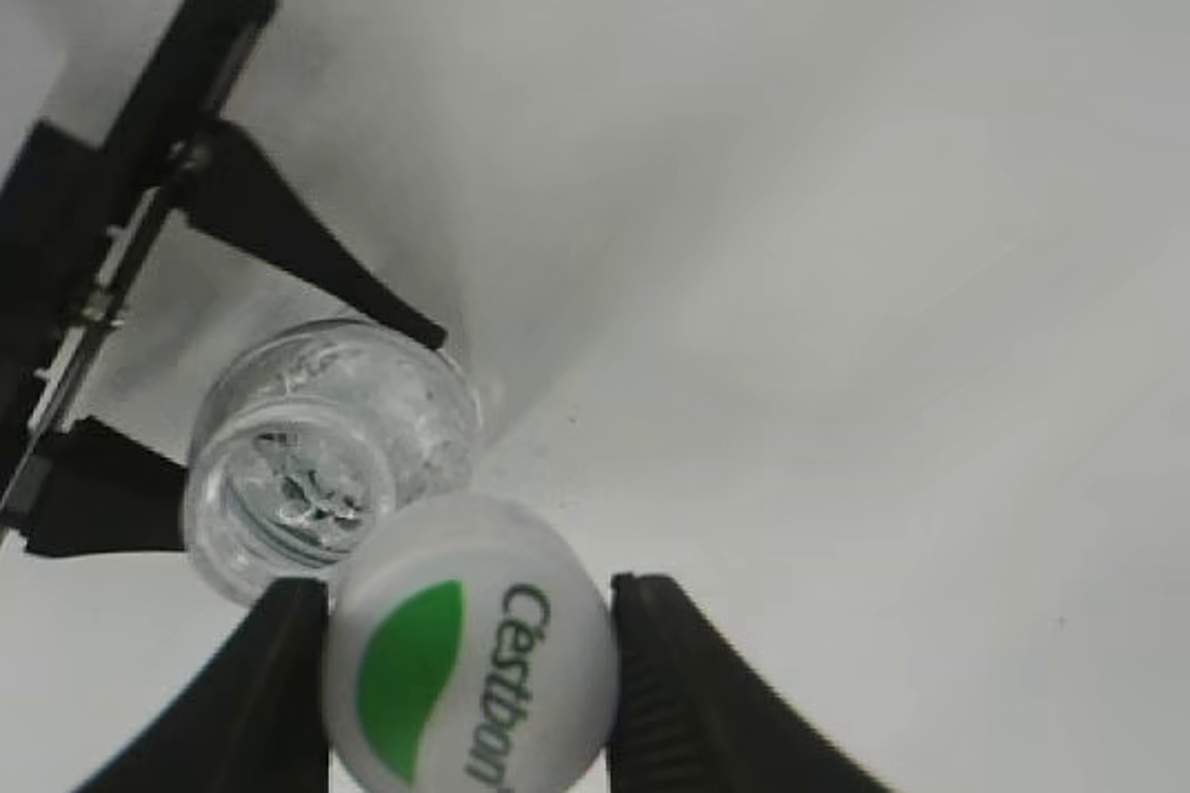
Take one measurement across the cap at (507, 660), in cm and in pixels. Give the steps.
Actual size ≈ 3.0 cm
Edges: (325, 660), (618, 660)
Size in pixels = 618 - 325 = 293 px
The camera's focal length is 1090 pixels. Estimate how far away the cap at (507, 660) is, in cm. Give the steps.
Depth = focal length * actual size / size in pixels = 1090 * 3.0 / 293 = 11.2 cm
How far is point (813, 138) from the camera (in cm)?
30.4
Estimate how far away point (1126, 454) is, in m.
0.31
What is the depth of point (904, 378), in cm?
30.7
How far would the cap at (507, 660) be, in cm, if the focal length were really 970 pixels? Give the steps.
Depth = focal length * actual size / size in pixels = 970 * 3.0 / 293 = 9.9 cm
